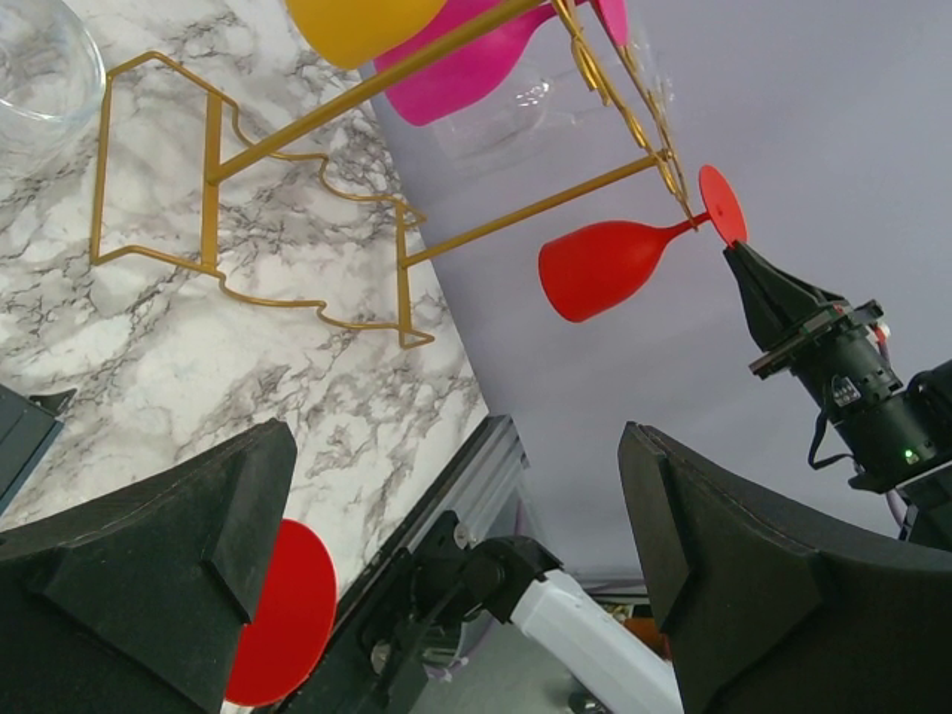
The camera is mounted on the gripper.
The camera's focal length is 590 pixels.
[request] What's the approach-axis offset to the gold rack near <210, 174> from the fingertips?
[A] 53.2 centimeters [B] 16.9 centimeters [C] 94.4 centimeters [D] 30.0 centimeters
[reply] [D] 30.0 centimeters
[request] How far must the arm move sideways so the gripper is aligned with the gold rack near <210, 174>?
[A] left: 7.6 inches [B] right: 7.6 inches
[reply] [A] left: 7.6 inches
